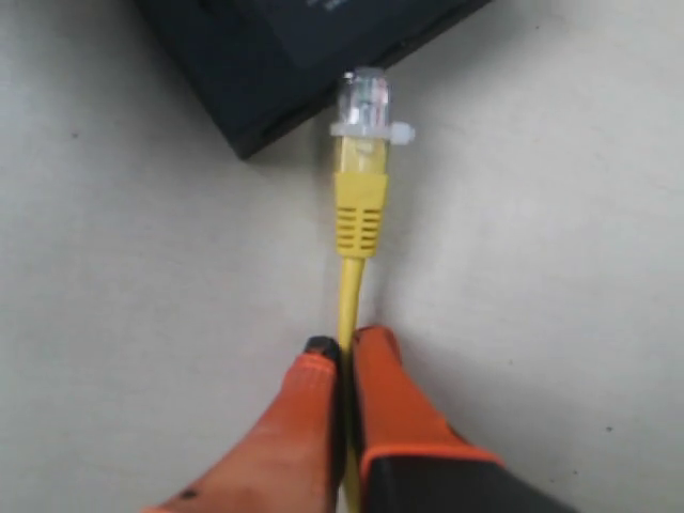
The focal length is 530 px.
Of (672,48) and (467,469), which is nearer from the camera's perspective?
(467,469)

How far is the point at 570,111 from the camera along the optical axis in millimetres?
139

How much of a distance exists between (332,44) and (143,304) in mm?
75

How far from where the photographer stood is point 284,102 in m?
0.11

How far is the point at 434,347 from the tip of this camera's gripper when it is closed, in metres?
0.03

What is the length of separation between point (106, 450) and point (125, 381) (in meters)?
0.02

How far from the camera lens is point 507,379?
0.14 meters

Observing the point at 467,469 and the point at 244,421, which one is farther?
the point at 244,421

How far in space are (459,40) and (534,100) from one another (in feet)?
0.08

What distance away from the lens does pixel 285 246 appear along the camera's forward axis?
0.431 feet

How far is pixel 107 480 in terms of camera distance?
127mm

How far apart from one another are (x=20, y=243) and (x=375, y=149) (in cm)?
8.6

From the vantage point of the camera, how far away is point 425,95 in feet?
0.44

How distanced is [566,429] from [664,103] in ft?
0.30

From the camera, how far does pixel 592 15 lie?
5.53 inches

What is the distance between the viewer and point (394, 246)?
0.440ft

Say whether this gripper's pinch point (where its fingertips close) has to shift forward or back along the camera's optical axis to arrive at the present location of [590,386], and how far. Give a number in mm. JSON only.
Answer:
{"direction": "forward", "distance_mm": 19}

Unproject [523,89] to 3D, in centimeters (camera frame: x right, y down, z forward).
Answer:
(4.7, -3.8, 13.8)

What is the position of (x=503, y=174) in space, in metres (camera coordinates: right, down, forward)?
(0.042, -0.016, 0.137)

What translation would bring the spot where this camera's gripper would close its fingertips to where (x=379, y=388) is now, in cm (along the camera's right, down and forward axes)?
(0.5, -0.7, -3.0)

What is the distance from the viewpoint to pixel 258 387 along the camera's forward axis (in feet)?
0.43

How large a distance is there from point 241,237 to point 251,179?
1.5 cm

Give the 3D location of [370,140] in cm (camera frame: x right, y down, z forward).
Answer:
(0.6, -1.9, 10.8)

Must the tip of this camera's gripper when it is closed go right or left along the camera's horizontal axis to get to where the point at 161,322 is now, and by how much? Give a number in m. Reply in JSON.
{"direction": "left", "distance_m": 0.045}

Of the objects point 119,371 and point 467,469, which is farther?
point 119,371
